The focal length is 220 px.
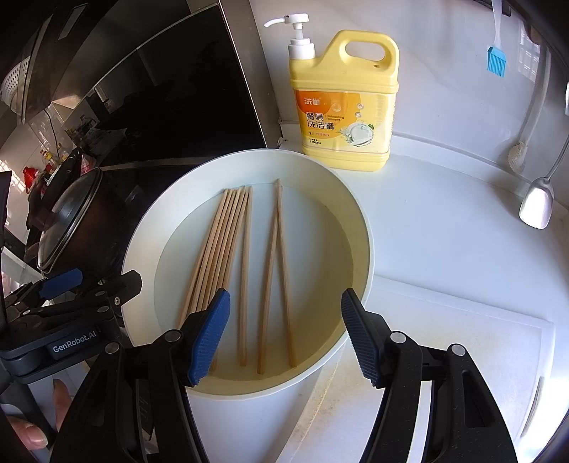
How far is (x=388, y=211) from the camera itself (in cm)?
27.8

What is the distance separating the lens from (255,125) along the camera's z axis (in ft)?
1.020

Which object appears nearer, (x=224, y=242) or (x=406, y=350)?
(x=406, y=350)

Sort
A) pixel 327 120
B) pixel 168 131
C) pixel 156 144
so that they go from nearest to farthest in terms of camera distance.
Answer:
pixel 327 120, pixel 168 131, pixel 156 144

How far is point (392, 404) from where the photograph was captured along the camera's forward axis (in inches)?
1.64

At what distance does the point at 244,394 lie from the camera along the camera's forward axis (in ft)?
0.437

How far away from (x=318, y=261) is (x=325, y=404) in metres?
0.154

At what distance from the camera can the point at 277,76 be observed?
0.956 feet

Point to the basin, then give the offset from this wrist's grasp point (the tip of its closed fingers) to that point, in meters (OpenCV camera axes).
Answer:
[359,228], offset (0.070, -0.051, 0.075)

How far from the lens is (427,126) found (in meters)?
0.271

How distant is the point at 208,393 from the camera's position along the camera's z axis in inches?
5.46

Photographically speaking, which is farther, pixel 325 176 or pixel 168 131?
pixel 168 131

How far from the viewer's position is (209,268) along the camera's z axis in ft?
0.831

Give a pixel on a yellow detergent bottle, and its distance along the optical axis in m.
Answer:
(345, 103), 0.223 m

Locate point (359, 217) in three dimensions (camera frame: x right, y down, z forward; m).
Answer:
(0.070, -0.024, 0.199)

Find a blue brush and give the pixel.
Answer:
(496,57)

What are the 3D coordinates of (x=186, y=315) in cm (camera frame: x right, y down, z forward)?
(-11.7, 8.5, 23.0)

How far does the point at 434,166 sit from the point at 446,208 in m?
0.096

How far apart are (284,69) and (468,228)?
1.245ft

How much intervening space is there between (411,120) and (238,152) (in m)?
0.284

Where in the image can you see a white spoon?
(537, 203)
